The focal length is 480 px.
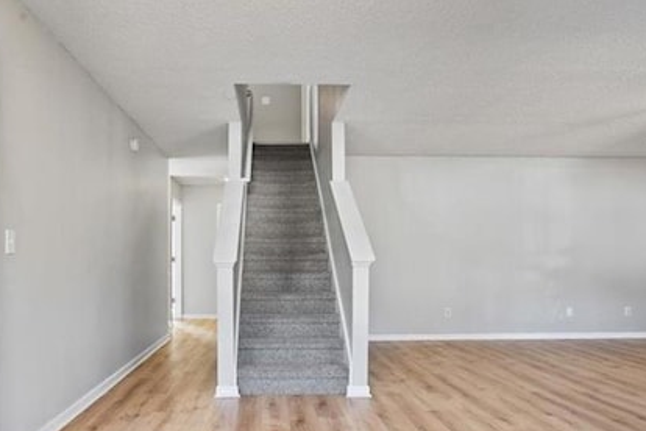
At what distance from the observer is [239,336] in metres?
4.17

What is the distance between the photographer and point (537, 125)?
544 centimetres

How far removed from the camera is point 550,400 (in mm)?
3789

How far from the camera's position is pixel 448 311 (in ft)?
21.6

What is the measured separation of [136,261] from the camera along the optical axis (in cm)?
465

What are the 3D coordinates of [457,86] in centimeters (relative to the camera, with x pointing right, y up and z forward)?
(106, 102, 413)

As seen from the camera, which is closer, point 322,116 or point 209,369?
point 209,369

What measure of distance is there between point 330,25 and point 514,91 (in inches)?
80.9

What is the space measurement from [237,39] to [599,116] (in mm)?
3874

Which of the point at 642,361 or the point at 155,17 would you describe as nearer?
the point at 155,17

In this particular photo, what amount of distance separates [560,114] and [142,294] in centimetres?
458

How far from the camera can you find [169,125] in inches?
192

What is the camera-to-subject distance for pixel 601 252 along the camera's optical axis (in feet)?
22.9

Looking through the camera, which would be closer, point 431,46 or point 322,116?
point 431,46

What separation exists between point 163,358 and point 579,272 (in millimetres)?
5605

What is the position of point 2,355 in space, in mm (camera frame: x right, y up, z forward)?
(-1608, -697, 2165)

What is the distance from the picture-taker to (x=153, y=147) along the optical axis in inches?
215

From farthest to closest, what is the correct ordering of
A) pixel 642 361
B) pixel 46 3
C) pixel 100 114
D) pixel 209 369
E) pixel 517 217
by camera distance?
pixel 517 217 → pixel 642 361 → pixel 209 369 → pixel 100 114 → pixel 46 3

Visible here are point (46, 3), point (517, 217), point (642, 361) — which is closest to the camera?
point (46, 3)

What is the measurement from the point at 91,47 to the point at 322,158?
3.26 m

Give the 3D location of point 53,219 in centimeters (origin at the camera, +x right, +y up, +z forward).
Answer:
(-168, -2, 280)

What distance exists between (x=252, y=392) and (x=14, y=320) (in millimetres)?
1966

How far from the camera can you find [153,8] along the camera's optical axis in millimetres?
2611
